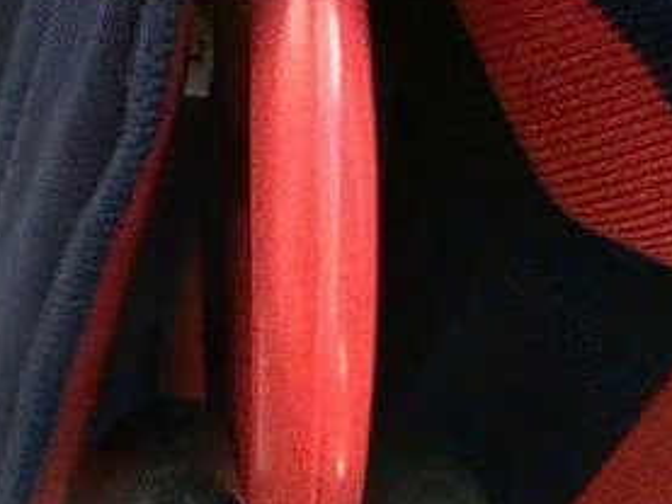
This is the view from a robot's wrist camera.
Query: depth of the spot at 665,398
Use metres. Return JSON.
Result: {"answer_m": 0.092}
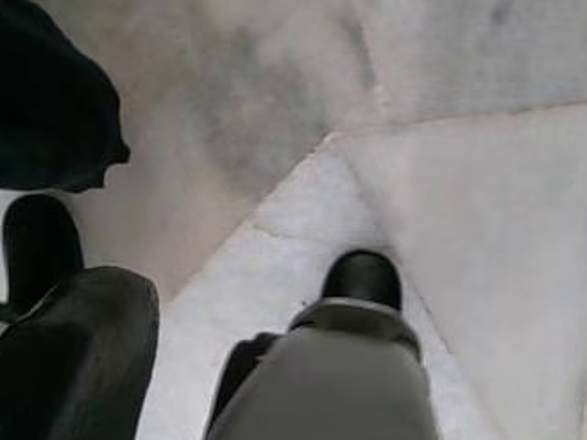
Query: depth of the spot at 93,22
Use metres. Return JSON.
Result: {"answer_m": 0.633}
